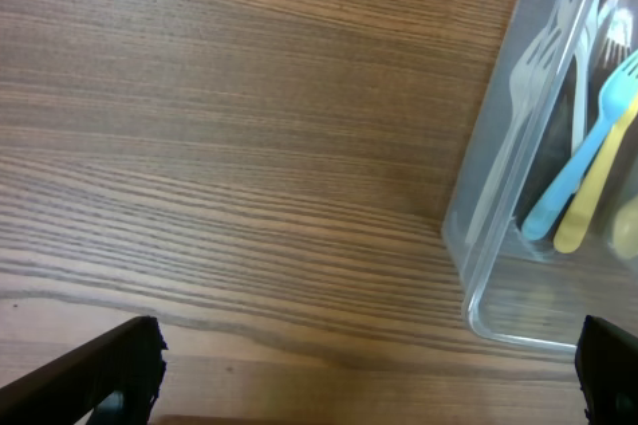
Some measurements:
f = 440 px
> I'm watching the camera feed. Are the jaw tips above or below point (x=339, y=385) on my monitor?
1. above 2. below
1
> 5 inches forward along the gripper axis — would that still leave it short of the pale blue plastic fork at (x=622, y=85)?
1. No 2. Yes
2
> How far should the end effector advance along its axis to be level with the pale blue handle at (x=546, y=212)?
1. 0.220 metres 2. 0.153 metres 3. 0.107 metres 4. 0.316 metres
1
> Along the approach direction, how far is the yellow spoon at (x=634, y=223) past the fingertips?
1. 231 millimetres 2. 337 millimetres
1
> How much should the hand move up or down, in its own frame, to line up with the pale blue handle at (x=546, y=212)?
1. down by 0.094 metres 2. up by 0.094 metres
1
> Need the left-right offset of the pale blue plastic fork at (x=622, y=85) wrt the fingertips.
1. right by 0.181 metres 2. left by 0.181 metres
1
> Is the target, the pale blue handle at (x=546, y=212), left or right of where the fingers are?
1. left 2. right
2
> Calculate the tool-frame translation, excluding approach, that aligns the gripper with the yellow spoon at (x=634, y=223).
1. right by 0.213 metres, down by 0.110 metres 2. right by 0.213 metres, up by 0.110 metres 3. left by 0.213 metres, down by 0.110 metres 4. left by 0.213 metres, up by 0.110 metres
1
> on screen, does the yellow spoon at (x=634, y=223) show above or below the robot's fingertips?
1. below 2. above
2
